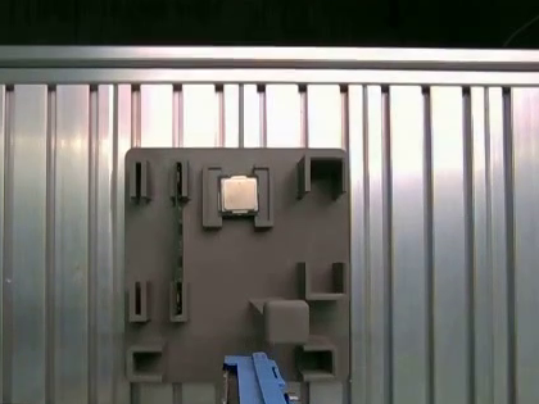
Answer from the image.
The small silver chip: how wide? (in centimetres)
Looks like 3.2 cm.

